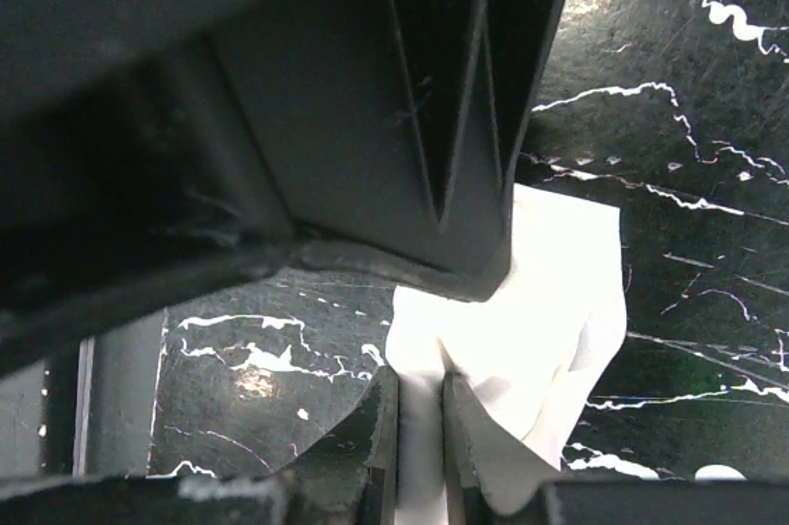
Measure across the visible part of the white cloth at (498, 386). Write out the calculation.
Physical size ≈ 5.8 cm
Edge pixels: (389, 332), (574, 424)
Size in the image = √((574 − 389)² + (424 − 332)²) = 207 px
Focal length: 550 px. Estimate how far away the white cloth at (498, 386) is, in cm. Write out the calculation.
Depth = focal length × physical size ÷ size in the image = 550 × 5.8 ÷ 207 = 15.4 cm
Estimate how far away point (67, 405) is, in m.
0.205
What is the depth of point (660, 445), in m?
0.154
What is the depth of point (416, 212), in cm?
7.3
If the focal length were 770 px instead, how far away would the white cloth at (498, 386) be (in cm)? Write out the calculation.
Depth = focal length × physical size ÷ size in the image = 770 × 5.8 ÷ 207 = 21.6 cm
